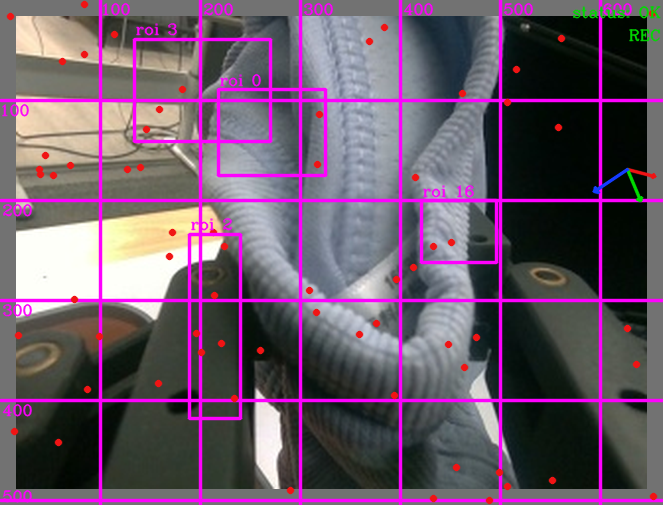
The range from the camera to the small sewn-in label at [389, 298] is 0.077 metres.
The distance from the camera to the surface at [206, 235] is 0.570 metres.
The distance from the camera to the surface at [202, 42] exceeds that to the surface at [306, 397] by 1.826 metres.
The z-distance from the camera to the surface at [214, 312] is 0.071 metres.
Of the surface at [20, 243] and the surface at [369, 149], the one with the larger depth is the surface at [20, 243].
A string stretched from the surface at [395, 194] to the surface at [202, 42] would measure 2.122 metres.
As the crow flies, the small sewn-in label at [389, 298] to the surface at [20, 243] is 0.500 metres.
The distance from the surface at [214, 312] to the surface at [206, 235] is 0.521 metres.
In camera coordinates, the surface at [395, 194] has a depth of 0.084 metres.
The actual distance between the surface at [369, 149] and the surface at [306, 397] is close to 0.047 metres.
